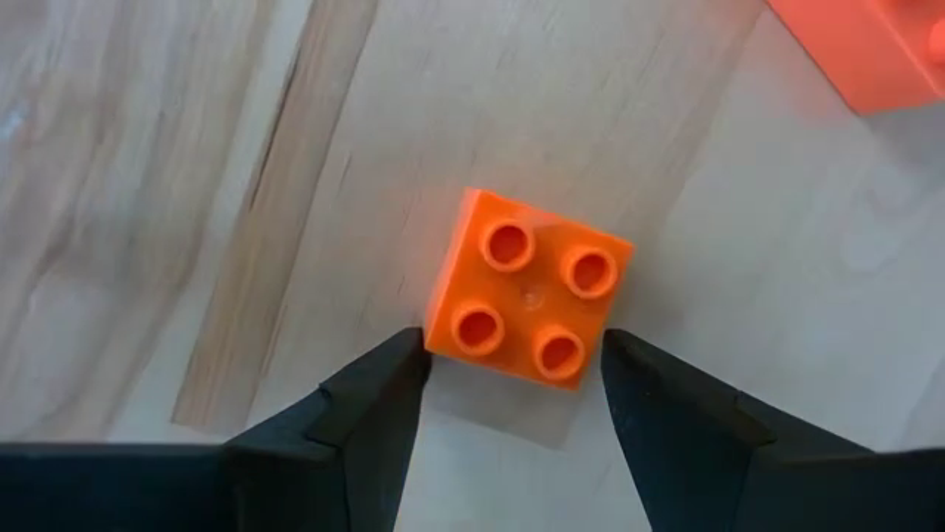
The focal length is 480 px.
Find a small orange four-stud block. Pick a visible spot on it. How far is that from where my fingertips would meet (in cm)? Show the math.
Where the fingertips would meet: pixel (520, 354), depth ≈ 11.0 cm
Small orange four-stud block: pixel (530, 288), depth ≈ 9.4 cm
Ahead = object depth − fingertip depth = 9.4 − 11.0 = -1.6 cm
Right of the fingertips ≈ 0.1 cm
Down from the fingertips ≈ -1.6 cm
Distance = √(ahead² + right² + down²) = √((-1.6)² + 0.1² + (-1.6)²) = 2.3 cm
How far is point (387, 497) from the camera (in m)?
0.078
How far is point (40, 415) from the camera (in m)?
0.108
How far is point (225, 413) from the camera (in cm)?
11.3
